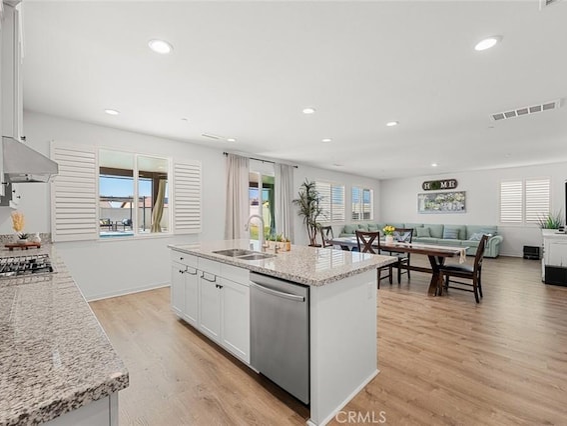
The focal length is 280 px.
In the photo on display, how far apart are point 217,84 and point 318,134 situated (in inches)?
87.1

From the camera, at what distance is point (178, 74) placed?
262cm

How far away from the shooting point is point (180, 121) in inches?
155

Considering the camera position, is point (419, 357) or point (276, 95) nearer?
point (419, 357)

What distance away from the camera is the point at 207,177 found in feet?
17.8

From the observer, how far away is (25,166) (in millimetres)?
1312

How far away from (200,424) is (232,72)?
2750 mm

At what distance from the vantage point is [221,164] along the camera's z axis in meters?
5.64

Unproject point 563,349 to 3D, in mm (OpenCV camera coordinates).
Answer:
(2631, 1280, 2677)

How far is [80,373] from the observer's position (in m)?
0.68

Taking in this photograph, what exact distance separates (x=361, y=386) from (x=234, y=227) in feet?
13.4

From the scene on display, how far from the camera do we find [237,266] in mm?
2322

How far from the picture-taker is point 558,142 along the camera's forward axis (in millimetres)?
5194

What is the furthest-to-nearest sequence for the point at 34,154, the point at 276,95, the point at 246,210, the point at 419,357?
1. the point at 246,210
2. the point at 276,95
3. the point at 419,357
4. the point at 34,154

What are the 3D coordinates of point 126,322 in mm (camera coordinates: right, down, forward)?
(-1864, 1293, 3311)

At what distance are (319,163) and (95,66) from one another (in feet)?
18.2

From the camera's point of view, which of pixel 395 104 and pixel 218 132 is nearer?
pixel 395 104

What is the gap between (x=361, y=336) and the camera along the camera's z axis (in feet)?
6.92

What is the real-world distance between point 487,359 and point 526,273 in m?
4.63

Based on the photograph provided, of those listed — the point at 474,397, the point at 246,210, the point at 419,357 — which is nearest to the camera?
the point at 474,397

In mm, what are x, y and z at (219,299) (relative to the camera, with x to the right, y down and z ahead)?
(-591, 789, 2568)

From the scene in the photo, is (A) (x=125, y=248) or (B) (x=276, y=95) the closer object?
(B) (x=276, y=95)

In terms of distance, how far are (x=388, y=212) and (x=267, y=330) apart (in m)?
9.65
